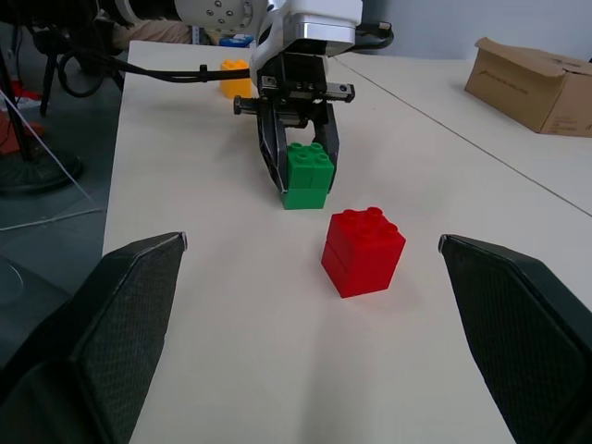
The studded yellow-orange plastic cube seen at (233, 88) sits 44cm from the camera.
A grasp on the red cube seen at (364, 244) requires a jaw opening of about 4cm.
